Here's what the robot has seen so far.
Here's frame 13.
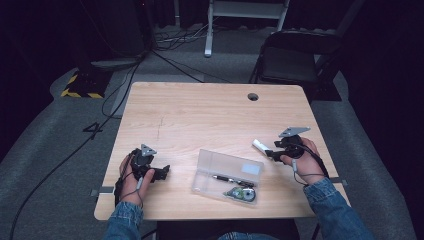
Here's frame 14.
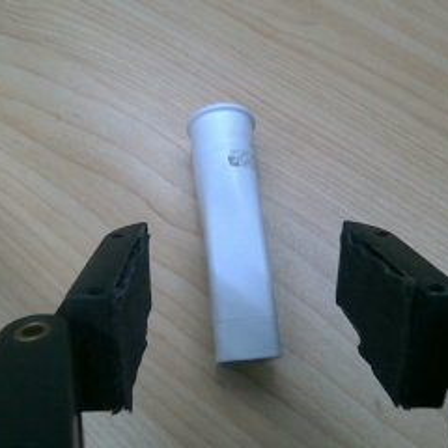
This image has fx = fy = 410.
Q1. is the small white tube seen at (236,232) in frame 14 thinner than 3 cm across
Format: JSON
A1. {"answer": true}

